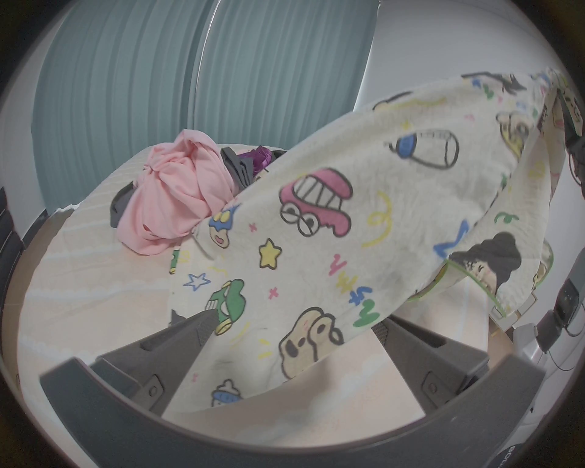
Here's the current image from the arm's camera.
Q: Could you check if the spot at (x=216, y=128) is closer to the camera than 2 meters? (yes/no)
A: Yes
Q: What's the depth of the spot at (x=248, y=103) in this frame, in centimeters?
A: Approximately 104.8 centimeters.
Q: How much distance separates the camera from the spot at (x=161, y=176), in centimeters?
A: Around 13.9 centimeters.
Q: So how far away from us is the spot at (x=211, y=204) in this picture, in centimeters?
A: Roughly 16.0 centimeters from the viewpoint.
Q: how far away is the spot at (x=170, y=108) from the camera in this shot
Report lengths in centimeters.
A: That's 76.7 centimeters.
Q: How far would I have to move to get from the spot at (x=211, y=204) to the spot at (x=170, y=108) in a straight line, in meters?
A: Somewhere around 1.332 meters.
